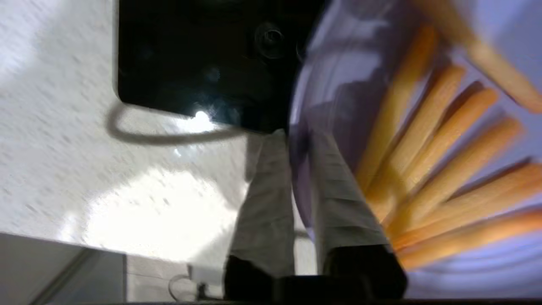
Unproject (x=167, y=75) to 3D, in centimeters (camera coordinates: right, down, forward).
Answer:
(-4.6, -3.6, 12.4)

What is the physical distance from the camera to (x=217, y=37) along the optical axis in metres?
0.116

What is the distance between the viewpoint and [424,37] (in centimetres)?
11.3

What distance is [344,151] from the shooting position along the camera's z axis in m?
0.135

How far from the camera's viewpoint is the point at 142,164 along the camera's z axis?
0.480 feet

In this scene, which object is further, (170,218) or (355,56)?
(170,218)

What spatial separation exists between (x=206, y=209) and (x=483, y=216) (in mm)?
146

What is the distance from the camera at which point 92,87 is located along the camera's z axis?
0.131m

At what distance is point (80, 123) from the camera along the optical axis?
0.454 ft

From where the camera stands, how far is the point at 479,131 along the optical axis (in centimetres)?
12.5

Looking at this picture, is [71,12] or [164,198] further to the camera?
[164,198]

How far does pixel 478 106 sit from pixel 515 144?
2.6 cm

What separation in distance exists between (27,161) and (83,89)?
0.056m

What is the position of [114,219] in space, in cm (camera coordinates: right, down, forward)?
(-9.1, 3.7, 16.1)

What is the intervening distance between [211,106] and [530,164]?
0.502ft

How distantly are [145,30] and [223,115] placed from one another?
0.049m

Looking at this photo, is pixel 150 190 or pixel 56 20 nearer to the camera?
pixel 56 20

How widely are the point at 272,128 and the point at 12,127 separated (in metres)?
0.133

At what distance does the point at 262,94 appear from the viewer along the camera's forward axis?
4.94 inches

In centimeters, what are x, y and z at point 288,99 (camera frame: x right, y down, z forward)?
(0.8, -2.6, 12.6)

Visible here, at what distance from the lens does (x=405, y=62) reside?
118mm
